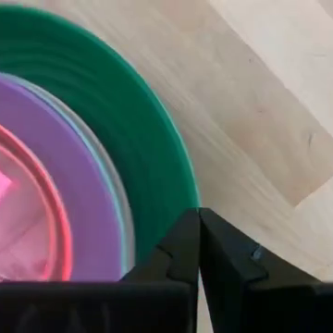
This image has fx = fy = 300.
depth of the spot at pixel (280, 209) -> Approximately 19.3 centimeters
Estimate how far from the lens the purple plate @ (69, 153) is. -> Approximately 14.7 centimeters
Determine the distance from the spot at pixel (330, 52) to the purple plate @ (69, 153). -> Approximately 16.1 centimeters
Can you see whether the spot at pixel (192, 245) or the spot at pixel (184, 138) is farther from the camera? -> The spot at pixel (184, 138)
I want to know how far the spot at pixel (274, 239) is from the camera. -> Approximately 19.6 centimeters
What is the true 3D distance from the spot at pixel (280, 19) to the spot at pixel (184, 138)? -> Approximately 9.2 centimeters
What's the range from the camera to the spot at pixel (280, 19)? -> Approximately 18.1 centimeters
